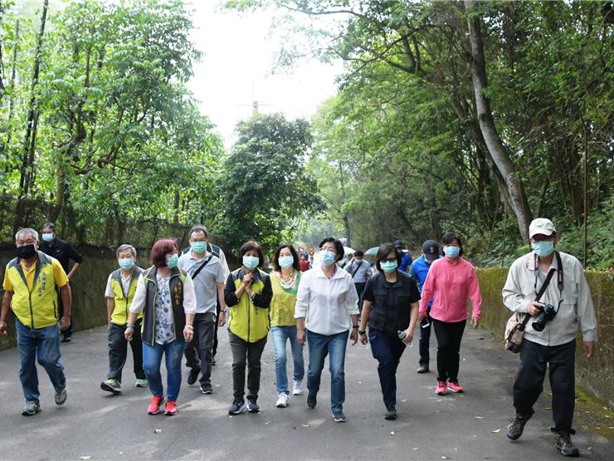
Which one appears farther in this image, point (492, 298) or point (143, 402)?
point (492, 298)

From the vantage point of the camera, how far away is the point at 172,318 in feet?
21.9

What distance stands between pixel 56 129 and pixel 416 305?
11057mm

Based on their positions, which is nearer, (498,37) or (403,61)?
(498,37)

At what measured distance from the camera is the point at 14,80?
15269 mm

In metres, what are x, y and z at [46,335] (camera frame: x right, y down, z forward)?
(-2.71, 1.09, 6.93)

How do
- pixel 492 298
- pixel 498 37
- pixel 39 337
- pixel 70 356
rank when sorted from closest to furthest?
pixel 39 337 → pixel 70 356 → pixel 492 298 → pixel 498 37

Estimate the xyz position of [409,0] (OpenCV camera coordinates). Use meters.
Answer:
(2.23, -5.00, 14.48)

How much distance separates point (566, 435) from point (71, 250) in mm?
8743

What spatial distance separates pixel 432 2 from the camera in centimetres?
1425

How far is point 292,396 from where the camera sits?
772cm

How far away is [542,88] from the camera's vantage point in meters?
12.9

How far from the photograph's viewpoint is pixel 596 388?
7.48 meters

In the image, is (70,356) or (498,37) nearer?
(70,356)

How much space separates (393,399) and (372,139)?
13867 mm

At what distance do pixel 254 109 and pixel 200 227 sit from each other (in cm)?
2913

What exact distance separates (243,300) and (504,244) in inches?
361

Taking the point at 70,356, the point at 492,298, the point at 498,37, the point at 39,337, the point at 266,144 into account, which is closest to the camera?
the point at 39,337

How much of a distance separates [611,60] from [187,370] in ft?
25.7

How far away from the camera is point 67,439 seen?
5.89 metres

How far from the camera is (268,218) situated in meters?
29.8

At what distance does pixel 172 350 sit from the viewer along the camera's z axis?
6670 millimetres

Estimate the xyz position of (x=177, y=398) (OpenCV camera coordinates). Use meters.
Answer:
(-1.45, 1.89, 7.52)
